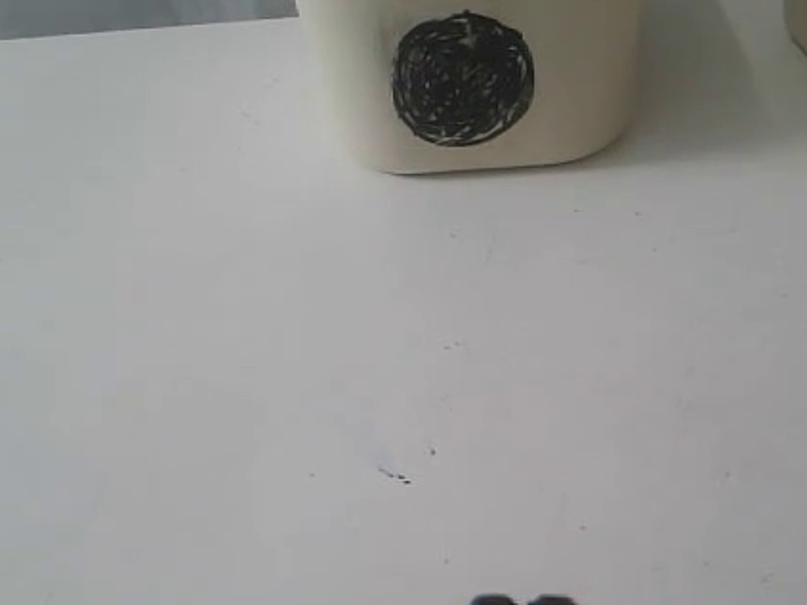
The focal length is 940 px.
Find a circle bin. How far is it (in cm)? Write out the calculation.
Pixel: (439, 84)
Edge pixels: (323, 85), (634, 85)
Apparent size = 634 - 323 = 311 px
Actual size ~ 15.4 cm
Distance = focal length * actual size / apparent size = 940 * 15.4 / 311 = 46.5 cm
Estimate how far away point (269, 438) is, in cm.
34.4
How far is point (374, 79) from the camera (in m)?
0.44
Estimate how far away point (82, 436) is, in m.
0.35
